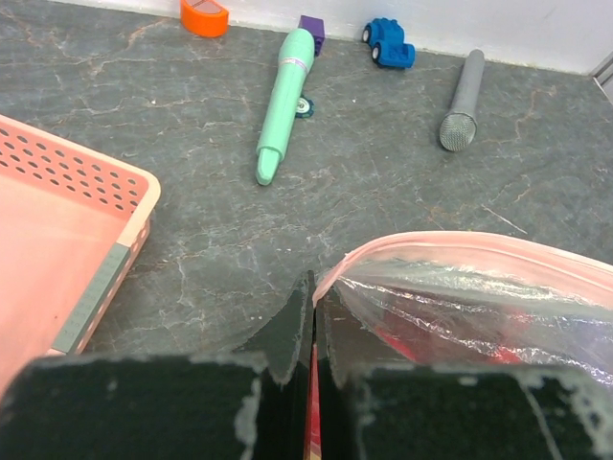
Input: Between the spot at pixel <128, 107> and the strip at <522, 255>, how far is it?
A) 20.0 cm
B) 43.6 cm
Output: B
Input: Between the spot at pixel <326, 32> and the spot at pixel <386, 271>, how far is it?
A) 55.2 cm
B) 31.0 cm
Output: A
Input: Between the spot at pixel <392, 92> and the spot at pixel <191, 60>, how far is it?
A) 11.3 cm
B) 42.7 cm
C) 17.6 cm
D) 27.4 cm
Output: D
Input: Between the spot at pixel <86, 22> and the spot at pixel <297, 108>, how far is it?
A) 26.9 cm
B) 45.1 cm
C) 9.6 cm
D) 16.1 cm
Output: A
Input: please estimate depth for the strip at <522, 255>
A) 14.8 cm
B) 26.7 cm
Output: A
